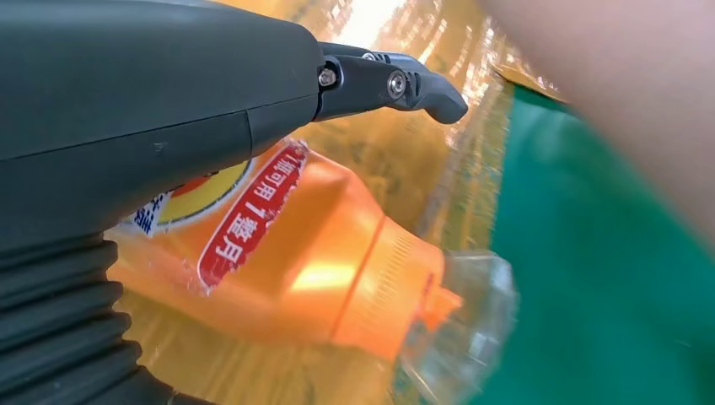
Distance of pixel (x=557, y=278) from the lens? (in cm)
18.3 cm
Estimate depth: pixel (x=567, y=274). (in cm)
18.5 cm
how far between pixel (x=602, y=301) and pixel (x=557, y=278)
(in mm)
26 mm
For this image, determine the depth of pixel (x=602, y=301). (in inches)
7.2 in
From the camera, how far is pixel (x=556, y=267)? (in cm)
18.6 cm
